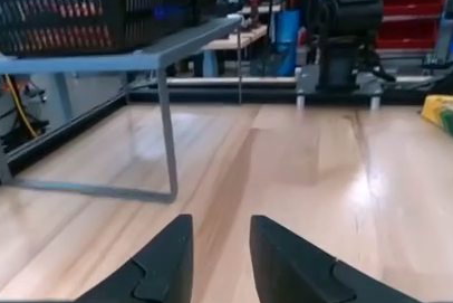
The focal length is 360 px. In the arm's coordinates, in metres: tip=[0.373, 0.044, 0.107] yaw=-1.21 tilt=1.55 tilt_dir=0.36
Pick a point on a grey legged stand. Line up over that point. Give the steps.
Grey legged stand: at (94, 66)
Where the gripper would land: below the image
Gap right in the image ~ -0.088 m
Gap up in the image ~ 0.219 m
Image right, in the arm's axes = (cos(yaw), sin(yaw)) = (cos(-1.21), sin(-1.21)) = (0.353, -0.936)
Image up, in the arm's axes = (-sin(yaw), cos(yaw)) = (0.936, 0.353)
Move = gap right * image right + gap up * image up = -0.088 * (0.353, -0.936) + 0.219 * (0.936, 0.353) = (0.174, 0.160) m
New position = tip + move = (0.373, 0.044) + (0.174, 0.160) = (0.547, 0.204) m
Distance to move = sqrt(0.174**2 + 0.160**2) = 0.236 m
Already lined up (within 0.02 m)? 0.236 >= 0.02, so no
